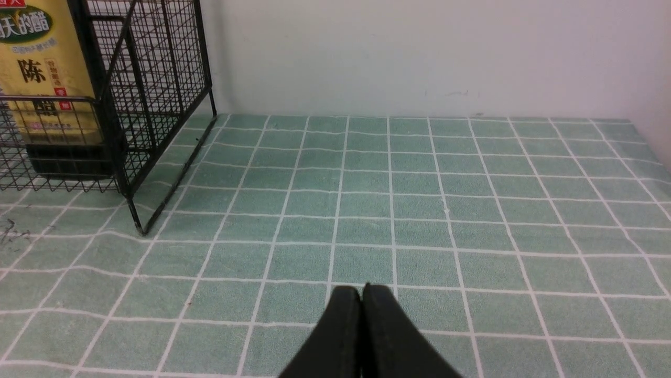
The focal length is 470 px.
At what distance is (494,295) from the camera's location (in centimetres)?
33.1

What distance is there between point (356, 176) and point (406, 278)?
14.4cm

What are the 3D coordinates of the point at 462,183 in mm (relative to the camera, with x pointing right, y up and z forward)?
(110, 13, 447)

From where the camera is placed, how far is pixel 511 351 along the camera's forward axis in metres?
0.293

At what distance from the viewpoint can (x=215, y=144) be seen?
0.516m

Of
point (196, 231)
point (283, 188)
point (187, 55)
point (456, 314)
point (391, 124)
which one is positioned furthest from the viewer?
point (391, 124)

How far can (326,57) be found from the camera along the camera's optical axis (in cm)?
53.1

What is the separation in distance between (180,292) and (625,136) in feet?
1.552

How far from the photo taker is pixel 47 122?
0.353m

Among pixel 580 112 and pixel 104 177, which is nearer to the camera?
pixel 104 177

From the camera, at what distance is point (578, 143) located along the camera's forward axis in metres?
0.503

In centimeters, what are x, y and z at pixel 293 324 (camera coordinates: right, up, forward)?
(-3.4, -8.3, 31.1)

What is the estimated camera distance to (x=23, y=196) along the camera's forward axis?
1.418 ft

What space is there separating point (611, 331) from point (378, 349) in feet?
0.918

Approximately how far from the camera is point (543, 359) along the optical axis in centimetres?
28.9

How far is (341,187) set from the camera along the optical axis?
0.445m

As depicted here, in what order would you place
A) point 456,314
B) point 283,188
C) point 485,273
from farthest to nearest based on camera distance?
point 283,188, point 485,273, point 456,314

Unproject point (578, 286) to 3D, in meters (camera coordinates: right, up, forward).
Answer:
(0.164, -0.063, 0.336)

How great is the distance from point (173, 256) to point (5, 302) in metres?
0.112

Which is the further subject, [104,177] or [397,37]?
[397,37]

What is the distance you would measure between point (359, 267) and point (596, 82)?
36.9 cm

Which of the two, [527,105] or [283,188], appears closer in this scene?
[283,188]

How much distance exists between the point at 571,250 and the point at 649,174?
155mm
